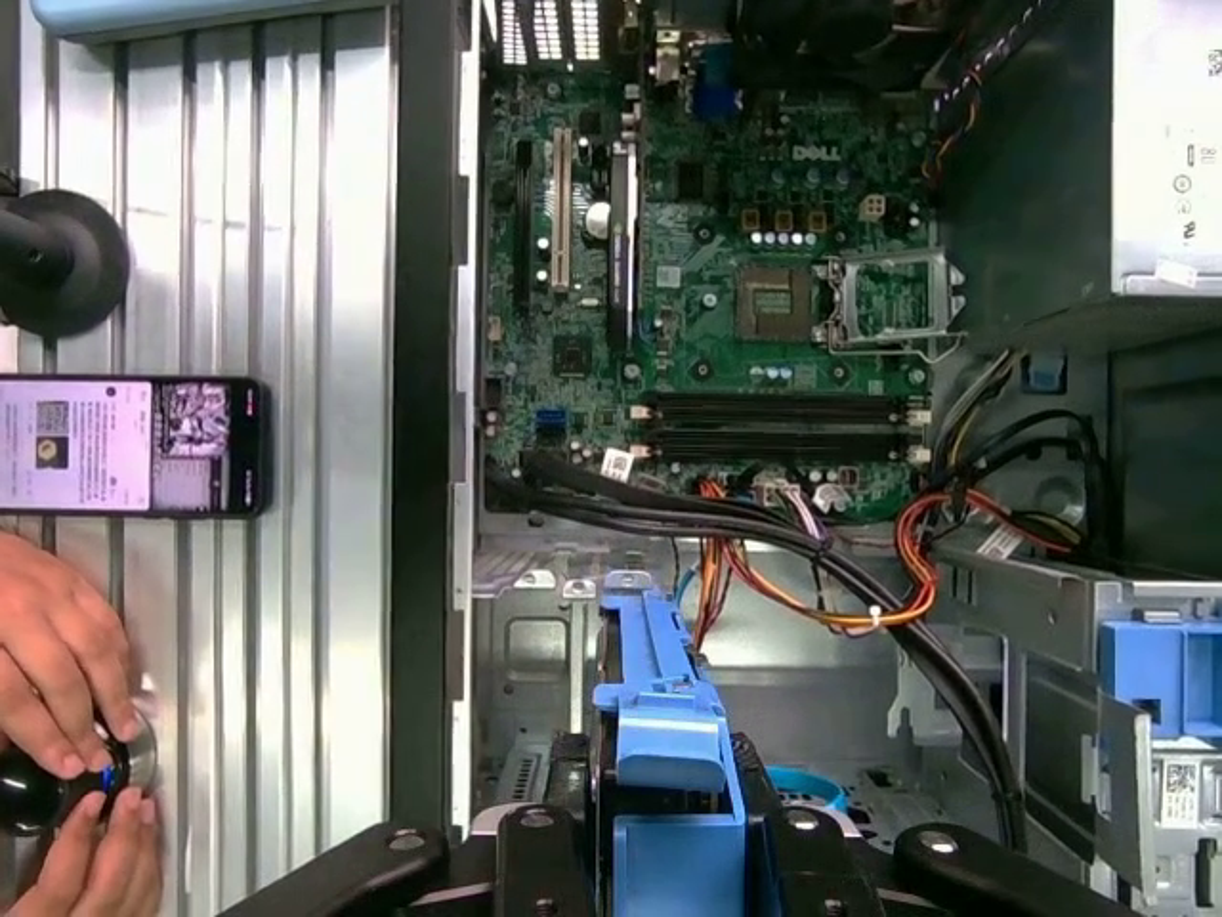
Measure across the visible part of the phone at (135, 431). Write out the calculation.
Actual size ≈ 7.7 cm
Edge pixels: (135, 377), (135, 514)
Size in the image = 514 − 377 = 137 px
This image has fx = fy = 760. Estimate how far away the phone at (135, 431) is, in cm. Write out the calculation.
Depth = focal length × actual size ÷ size in the image = 760 × 7.7 ÷ 137 = 42.7 cm
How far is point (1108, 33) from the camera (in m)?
0.278
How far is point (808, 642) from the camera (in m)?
0.430
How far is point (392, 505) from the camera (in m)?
0.257
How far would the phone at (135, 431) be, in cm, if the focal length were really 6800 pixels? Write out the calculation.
Depth = focal length × actual size ÷ size in the image = 6800 × 7.7 ÷ 137 = 382.2 cm
